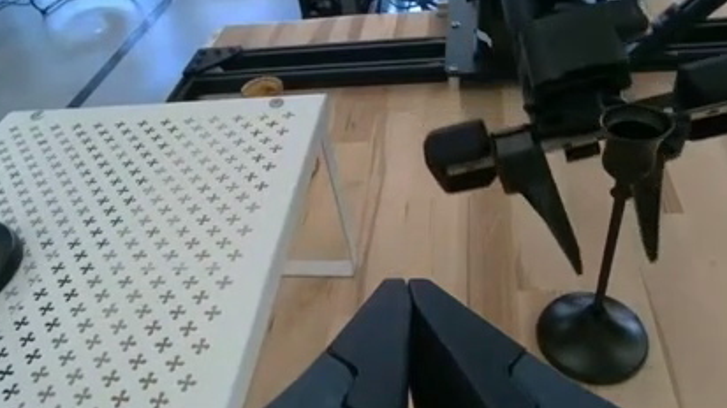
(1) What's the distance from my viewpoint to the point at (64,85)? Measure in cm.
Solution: 284.1cm
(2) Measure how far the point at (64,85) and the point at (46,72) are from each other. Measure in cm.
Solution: 24.3cm
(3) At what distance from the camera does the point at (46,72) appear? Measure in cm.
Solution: 298.4cm
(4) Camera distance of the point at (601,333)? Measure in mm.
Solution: 371mm
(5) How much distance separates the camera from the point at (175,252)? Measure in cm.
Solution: 27.5cm
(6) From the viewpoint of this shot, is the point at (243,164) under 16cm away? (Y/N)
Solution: N
